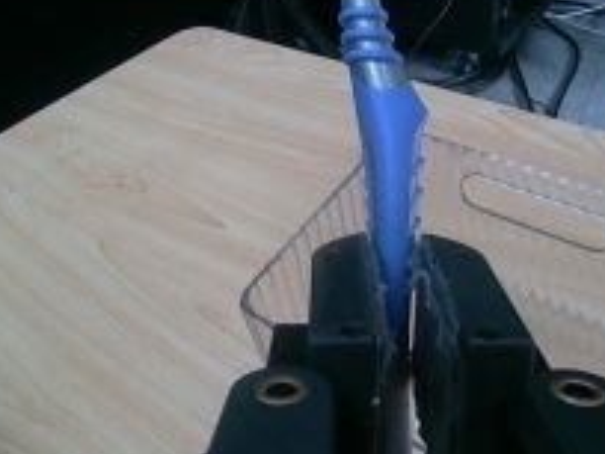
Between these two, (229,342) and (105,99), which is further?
(105,99)

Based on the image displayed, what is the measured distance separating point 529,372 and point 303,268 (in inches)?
5.58

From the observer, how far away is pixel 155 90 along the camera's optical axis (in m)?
0.527

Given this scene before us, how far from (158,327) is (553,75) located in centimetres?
149.8

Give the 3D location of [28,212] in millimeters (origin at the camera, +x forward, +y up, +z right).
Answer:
(426, 9, -177)

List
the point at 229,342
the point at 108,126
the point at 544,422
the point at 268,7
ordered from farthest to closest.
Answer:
the point at 268,7
the point at 108,126
the point at 229,342
the point at 544,422

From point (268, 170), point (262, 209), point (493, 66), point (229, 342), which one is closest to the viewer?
point (229, 342)

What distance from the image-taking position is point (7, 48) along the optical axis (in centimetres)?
105.9

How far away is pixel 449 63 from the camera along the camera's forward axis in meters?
1.665

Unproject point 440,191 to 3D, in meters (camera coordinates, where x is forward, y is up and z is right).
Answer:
(0.231, 0.013, 0.050)

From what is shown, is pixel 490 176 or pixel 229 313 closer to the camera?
pixel 490 176

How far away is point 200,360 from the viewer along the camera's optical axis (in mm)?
311

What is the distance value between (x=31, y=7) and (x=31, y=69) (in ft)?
0.320

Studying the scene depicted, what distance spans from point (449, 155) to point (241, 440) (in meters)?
0.172

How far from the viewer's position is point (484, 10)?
1491mm

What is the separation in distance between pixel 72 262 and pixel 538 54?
1564mm

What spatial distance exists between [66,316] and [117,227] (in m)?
0.072

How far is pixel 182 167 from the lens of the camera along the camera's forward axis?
1.441 ft

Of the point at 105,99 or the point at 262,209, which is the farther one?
the point at 105,99

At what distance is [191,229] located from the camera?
387mm

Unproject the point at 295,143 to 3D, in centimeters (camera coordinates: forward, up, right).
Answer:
(44.0, 5.5, -0.5)

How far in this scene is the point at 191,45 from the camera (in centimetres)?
58.1

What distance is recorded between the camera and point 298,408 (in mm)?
68
